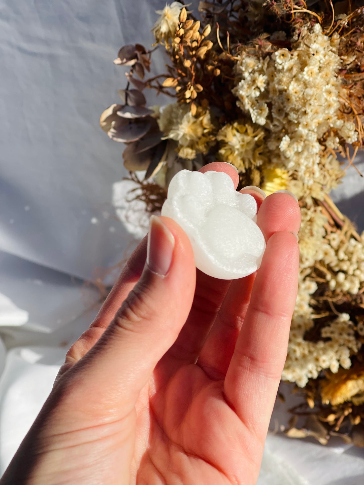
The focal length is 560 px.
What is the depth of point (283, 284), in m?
0.18
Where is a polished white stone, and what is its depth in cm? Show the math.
Location: (216, 222)
Edge pixels: (181, 171), (251, 273)
Span in the image = √((251 - 181)² + (273 - 171)²) = 124 px
True span ≈ 4.1 cm
Distance from the camera = focal length × true span / span in the image = 560 × 4.1 / 124 = 18.5 cm
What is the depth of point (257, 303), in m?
0.19
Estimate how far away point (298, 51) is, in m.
0.21
